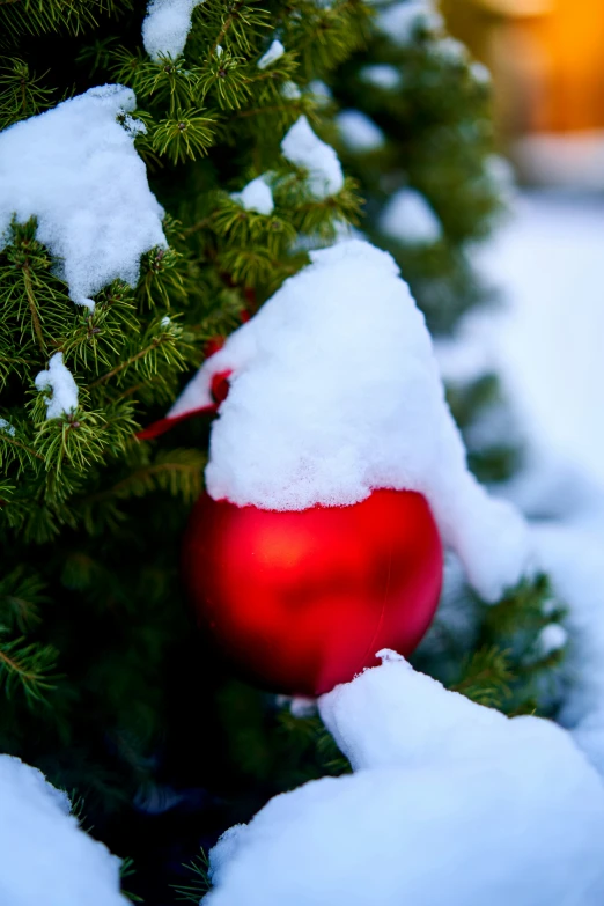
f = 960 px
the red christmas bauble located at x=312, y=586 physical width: 3.1 in
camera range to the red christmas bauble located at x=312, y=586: 11.6 in
